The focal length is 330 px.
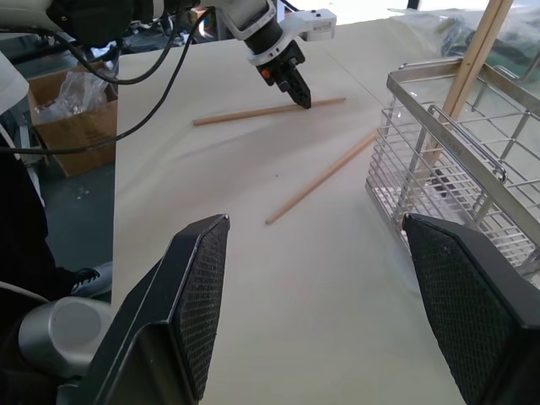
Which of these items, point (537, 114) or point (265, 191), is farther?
point (265, 191)

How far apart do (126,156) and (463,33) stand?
1.838ft

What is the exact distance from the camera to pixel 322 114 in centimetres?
49.0

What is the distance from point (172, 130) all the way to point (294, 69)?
18.9cm

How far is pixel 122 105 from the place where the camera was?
1.703 ft

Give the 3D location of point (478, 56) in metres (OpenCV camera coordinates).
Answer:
(0.170, -0.117, 0.261)

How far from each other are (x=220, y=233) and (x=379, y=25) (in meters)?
0.798

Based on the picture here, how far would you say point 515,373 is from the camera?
0.188 ft

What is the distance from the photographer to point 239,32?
1.275 feet

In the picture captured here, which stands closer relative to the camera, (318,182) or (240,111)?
(318,182)

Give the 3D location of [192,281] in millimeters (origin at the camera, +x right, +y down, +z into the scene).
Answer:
(-15, 16, 67)

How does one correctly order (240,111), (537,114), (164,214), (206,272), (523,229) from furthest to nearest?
(240,111) > (164,214) > (537,114) > (523,229) > (206,272)

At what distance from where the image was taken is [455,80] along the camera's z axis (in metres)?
0.277

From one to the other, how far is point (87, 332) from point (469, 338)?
0.428 meters

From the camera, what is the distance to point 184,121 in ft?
1.605

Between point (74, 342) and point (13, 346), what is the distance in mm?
57

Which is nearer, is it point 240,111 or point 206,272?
point 206,272

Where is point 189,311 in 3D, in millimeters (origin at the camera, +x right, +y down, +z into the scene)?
(-15, 21, 64)

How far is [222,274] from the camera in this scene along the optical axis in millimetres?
90

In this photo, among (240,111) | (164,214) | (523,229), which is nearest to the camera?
(523,229)

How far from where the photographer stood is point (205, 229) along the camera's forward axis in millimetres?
83

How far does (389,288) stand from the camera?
0.289 metres

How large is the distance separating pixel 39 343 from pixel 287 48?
44.6 centimetres
